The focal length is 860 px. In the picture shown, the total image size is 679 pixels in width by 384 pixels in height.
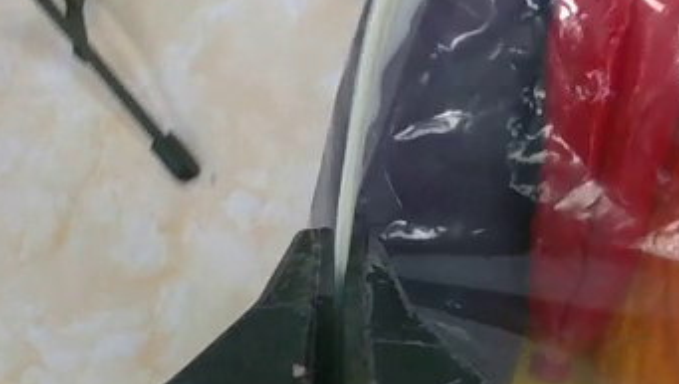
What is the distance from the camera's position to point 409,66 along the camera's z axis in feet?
0.461

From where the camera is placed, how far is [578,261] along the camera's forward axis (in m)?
0.143

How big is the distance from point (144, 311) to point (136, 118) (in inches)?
3.21

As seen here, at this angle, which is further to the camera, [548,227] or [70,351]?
[70,351]

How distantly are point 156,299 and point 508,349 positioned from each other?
0.241 m

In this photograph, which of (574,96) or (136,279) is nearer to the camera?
(574,96)

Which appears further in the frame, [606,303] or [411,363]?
[606,303]

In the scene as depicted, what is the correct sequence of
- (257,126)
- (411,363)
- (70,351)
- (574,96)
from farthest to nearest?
(70,351)
(257,126)
(574,96)
(411,363)

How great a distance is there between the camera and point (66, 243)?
0.387 meters

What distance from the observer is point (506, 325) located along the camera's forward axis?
148 mm

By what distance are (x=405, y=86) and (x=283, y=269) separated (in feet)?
0.124

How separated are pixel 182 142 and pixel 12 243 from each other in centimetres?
10.0

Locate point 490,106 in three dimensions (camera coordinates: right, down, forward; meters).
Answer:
(0.025, -0.014, 0.140)

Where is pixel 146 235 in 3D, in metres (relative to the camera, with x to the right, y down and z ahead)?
(-0.083, 0.018, 0.370)

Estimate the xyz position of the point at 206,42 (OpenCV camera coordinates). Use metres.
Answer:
(-0.058, -0.065, 0.370)

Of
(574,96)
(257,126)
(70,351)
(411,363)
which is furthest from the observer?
(70,351)

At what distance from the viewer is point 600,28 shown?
136 mm

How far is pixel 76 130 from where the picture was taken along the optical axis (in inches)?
15.42

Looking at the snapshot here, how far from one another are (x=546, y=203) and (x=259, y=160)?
22.2 cm

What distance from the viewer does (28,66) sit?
40.8 centimetres

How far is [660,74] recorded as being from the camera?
13.6 cm

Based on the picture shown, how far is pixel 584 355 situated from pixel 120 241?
26.5cm

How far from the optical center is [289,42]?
0.354 metres
